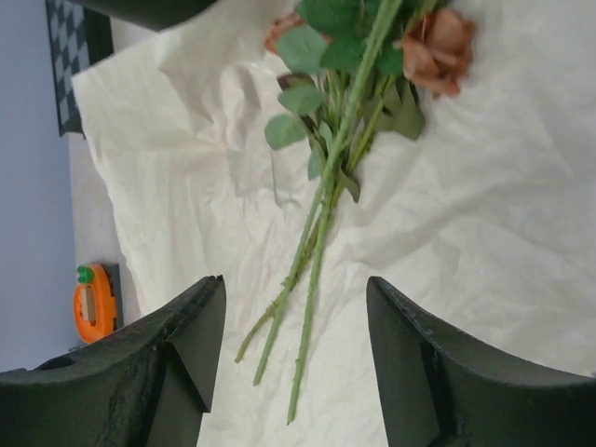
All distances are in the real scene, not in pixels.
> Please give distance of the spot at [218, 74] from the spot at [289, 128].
3.6 inches.
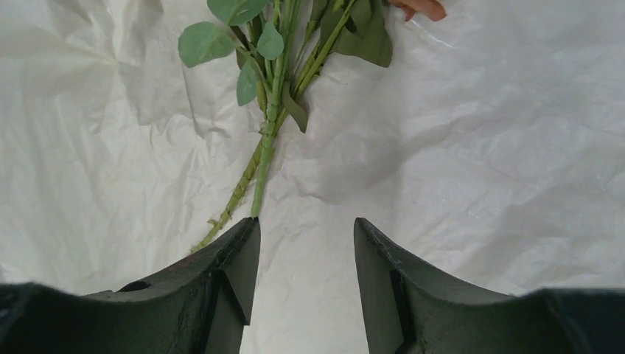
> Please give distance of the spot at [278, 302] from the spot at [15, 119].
11.5 inches.
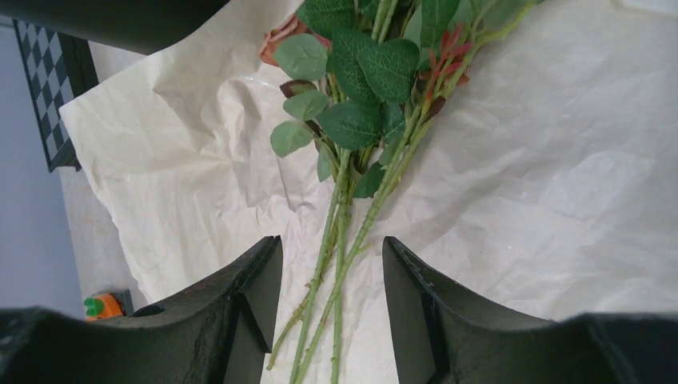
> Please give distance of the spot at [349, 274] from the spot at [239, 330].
7.7 inches.
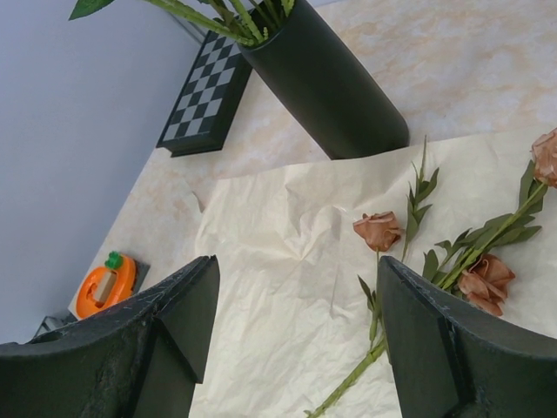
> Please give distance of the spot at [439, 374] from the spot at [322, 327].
13.2 inches.
